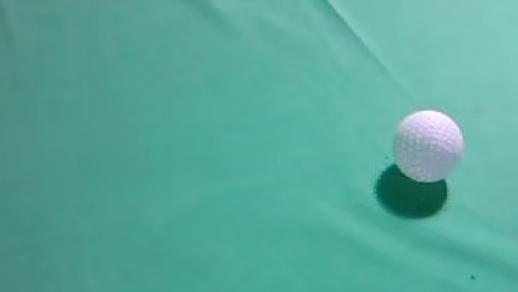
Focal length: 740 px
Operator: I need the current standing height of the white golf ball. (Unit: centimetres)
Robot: 3.9 cm.
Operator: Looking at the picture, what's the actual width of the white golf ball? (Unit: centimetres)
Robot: 3.7 cm.
